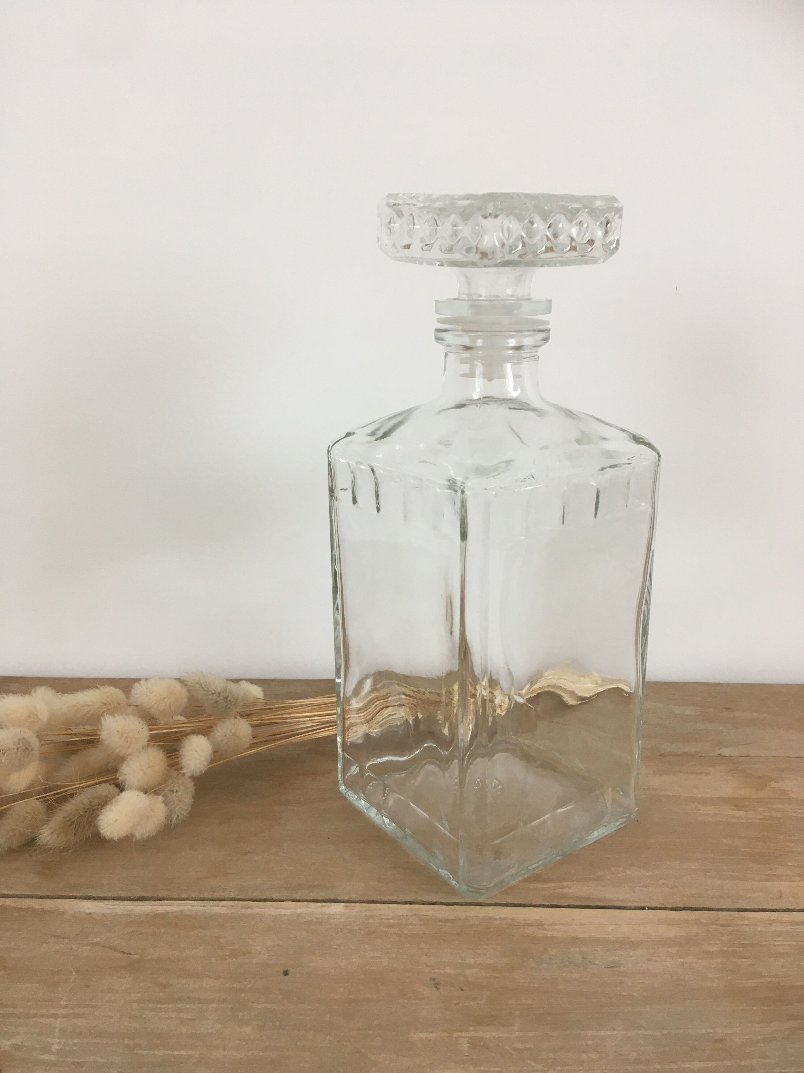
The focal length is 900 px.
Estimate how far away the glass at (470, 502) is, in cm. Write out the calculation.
Edge pixels: (488, 191), (488, 896)
Actual span ≈ 26.3 cm
Span in the image = 896 − 191 = 705 px
Depth = focal length × actual span / span in the image = 900 × 26.3 / 705 = 33.6 cm
